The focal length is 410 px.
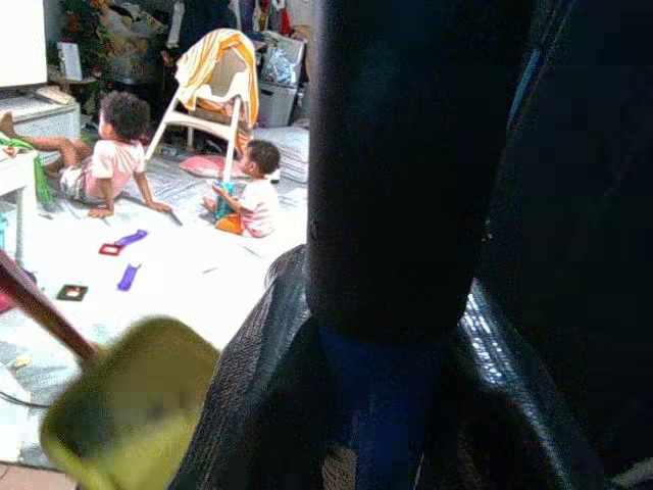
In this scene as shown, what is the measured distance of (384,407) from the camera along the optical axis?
0.06m

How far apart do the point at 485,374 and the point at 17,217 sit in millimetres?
1481

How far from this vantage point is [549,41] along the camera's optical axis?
1.646ft

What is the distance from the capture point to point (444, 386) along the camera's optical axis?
62mm

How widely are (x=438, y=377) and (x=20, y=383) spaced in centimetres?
118.4

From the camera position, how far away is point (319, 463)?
0.06m

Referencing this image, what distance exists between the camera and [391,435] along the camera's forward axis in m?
0.07

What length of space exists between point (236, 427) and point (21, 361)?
4.009 ft

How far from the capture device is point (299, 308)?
65 millimetres

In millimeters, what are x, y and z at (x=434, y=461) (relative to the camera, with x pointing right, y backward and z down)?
(16, -64, 34)

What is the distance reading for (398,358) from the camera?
6.0 cm

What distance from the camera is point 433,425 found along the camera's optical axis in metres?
0.07

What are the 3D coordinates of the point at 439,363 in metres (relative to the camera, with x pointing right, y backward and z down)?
(0.017, -0.063, 0.019)

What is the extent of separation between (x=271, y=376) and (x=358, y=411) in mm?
17

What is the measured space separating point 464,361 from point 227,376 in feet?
0.11

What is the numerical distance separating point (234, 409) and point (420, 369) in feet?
0.09

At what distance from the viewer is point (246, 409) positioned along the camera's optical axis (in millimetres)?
56

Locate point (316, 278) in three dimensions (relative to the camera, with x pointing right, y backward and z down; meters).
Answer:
(-0.002, -0.061, 0.006)
